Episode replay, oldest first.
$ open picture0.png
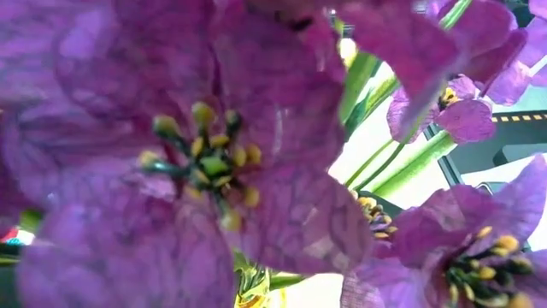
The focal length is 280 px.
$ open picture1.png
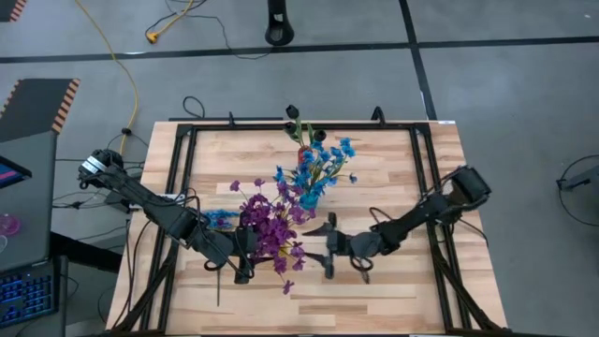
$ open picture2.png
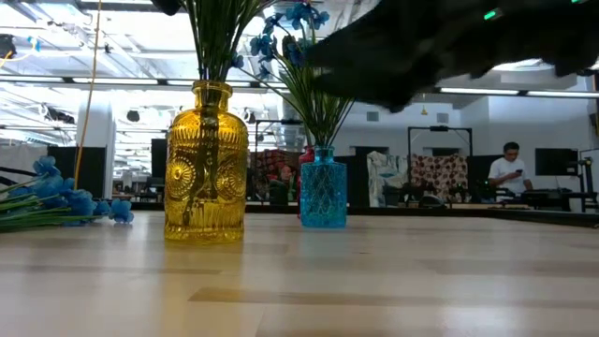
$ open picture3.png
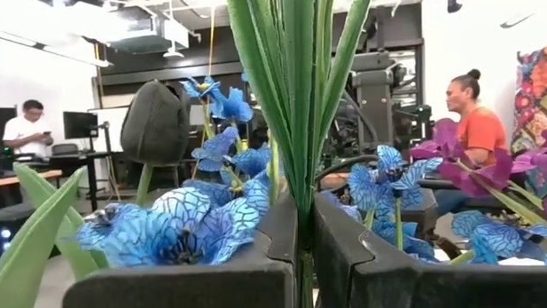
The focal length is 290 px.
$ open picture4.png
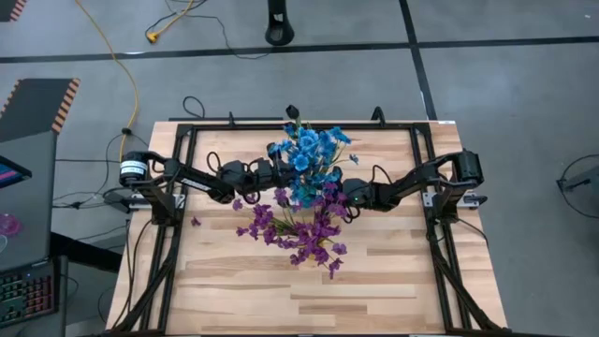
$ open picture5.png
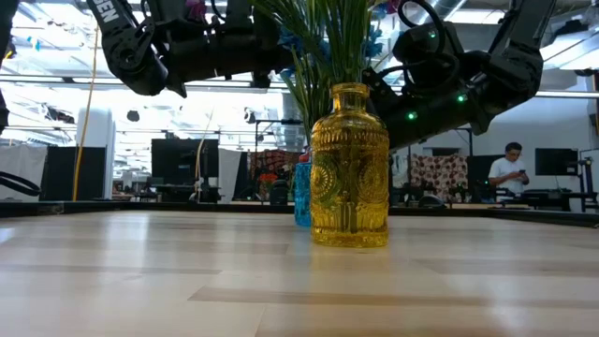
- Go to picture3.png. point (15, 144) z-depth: 3.181 m
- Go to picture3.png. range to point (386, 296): 0.043 m
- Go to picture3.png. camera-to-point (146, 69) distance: 4.585 m
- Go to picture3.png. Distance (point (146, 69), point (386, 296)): 5.158 m
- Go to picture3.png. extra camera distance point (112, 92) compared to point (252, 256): 4.600 m
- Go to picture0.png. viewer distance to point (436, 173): 0.364 m
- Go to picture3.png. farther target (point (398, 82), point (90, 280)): point (398, 82)
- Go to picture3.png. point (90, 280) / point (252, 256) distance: 0.032 m
